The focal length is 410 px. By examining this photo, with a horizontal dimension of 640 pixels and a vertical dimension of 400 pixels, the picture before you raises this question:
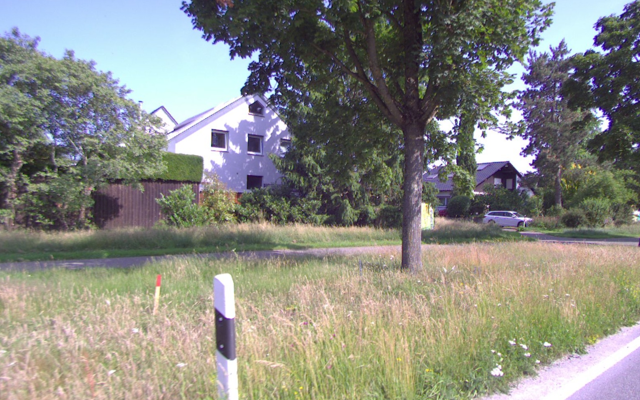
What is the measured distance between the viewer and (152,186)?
21071 mm

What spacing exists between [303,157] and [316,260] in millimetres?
12288

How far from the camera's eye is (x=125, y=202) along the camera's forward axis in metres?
20.3

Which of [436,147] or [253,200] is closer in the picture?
[436,147]

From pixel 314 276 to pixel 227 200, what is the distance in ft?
43.4

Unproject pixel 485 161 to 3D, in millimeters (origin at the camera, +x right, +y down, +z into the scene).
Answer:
(22917, -5105, 57319)

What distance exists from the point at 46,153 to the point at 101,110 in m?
3.18

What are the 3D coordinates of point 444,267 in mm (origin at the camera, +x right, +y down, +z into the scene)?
(2492, 1311, 8234)

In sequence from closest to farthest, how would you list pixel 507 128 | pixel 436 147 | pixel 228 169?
pixel 507 128 < pixel 436 147 < pixel 228 169

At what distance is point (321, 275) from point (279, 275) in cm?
77

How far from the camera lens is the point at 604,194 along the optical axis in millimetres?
30407

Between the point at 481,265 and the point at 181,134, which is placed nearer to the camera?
the point at 481,265

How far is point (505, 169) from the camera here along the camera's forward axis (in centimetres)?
5667

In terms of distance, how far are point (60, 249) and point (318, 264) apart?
26.0 feet

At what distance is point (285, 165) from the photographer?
21.5m

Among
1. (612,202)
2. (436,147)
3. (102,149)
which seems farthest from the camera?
(612,202)

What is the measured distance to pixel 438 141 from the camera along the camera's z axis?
940 centimetres

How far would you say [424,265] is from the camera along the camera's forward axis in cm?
826

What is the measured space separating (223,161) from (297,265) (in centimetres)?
2075

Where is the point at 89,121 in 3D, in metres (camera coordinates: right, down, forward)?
(-10.01, -3.28, 18.28)

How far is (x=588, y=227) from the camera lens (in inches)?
989

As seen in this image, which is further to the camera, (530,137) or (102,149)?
(530,137)

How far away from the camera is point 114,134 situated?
16.0m
